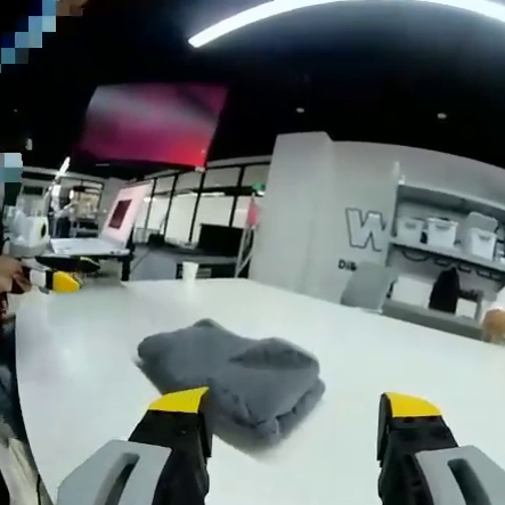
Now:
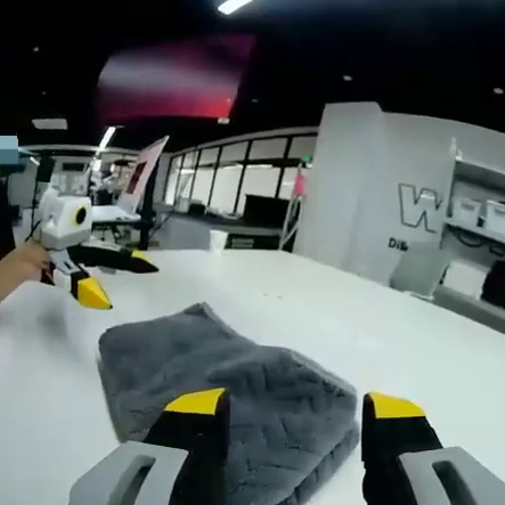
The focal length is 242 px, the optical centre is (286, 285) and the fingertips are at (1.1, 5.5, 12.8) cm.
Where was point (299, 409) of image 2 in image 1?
[286, 370]
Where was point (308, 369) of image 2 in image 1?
[291, 347]
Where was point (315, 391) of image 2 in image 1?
[295, 359]
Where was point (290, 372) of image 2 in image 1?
[280, 350]
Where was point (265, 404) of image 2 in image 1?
[267, 369]
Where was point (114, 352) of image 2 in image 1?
[153, 353]
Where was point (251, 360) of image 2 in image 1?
[255, 346]
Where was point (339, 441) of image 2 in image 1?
[309, 388]
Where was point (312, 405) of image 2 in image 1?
[295, 367]
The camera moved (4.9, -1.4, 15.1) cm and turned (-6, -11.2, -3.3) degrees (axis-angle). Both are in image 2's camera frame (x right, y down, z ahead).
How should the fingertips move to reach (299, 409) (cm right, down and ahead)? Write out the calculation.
In image 1: (286, 370)
Lens distortion: too large to triangulate
Depth ≈ 17.8 cm
Right of the camera ≈ 1.0 cm
Down from the camera ≈ 10.1 cm
From the fingertips = (right, down, depth) − fingertips = (1.0, 10.1, 17.8) − (1.1, 5.5, 12.8) = (-0.1, 4.6, 5.0) cm
Is that point where the fingertips would close? no
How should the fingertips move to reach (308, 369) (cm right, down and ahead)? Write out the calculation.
In image 1: (291, 347)
Lens distortion: small
With the camera's turn undone = (291, 347) rotated by (6, 11.2, 3.3) degrees = (336, 323)
Disparity in y = 323 − 369 = -46 px
Pixels from centre = 323 − 285 = 38 px
Depth = (focal length × move down − pixels from centre × move ahead) / disparity = (242 × (-1.4) − 38 × 15.1) / (-46) = (-338.8 − 573.8) / (-46) = -912.6 / (-46) = 19.8 cm
Right of the camera ≈ 1.8 cm
Down from the camera ≈ 7.3 cm
From the fingertips = (right, down, depth) − fingertips = (1.8, 7.3, 19.8) − (1.1, 5.5, 12.8) = (0.7, 1.8, 7.0) cm
Is that point where the fingertips would close? no
